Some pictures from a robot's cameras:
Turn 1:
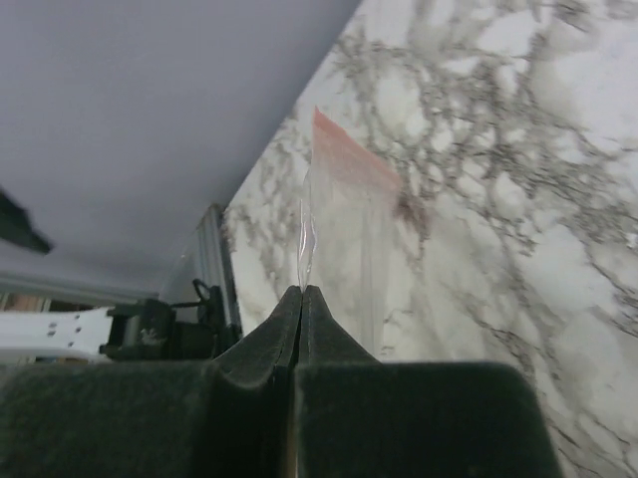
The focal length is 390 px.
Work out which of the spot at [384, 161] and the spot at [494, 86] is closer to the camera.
The spot at [494, 86] is closest.
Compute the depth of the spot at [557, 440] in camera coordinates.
Close to 222 millimetres.
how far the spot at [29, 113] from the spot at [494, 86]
Approximately 620 millimetres.
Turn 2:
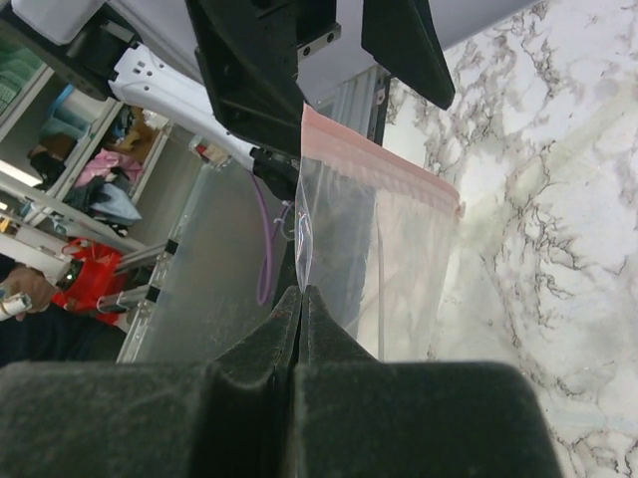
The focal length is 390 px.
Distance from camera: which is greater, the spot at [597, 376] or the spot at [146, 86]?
The farther one is the spot at [146, 86].
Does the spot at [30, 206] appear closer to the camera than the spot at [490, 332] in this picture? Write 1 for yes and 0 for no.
0
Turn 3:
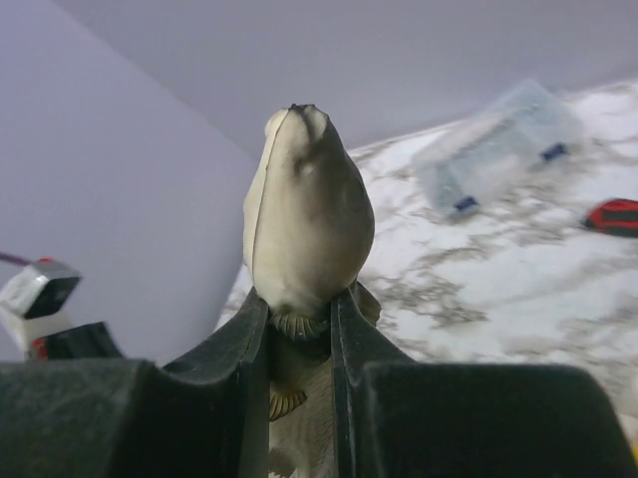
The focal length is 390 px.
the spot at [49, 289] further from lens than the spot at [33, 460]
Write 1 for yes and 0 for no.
1
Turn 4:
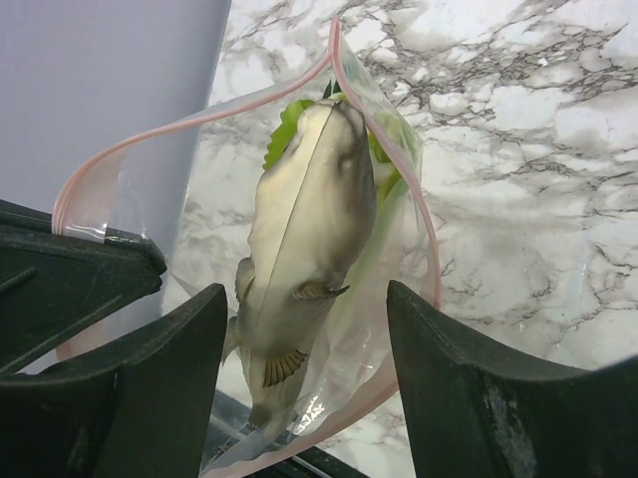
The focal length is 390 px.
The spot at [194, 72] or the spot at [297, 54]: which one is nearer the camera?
That's the spot at [297, 54].
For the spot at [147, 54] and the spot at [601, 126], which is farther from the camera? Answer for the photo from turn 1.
The spot at [147, 54] is the more distant one.
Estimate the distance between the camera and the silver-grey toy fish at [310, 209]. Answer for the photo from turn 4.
That's 138 millimetres.
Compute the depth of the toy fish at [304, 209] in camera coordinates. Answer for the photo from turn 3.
About 107 millimetres.
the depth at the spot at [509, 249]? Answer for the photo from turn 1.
I'd estimate 275 millimetres.
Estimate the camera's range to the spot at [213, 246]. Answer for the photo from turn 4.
Around 548 millimetres.
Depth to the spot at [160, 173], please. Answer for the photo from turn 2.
About 2138 millimetres.
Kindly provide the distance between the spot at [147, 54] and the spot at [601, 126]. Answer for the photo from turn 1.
The distance is about 559 millimetres.
